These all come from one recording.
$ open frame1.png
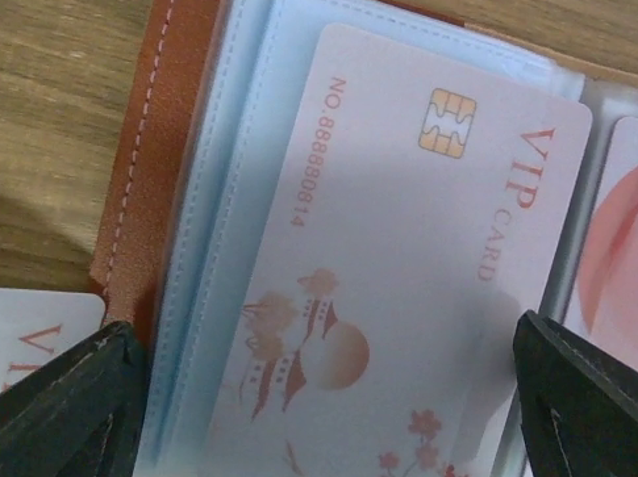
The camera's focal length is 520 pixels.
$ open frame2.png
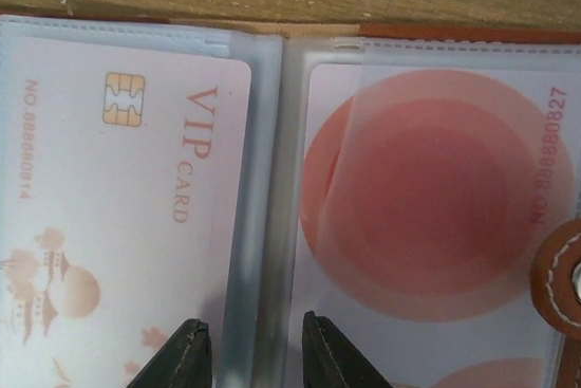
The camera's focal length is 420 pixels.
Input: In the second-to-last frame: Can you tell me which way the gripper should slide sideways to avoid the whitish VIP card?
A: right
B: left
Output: B
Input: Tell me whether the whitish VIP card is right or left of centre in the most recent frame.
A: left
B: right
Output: A
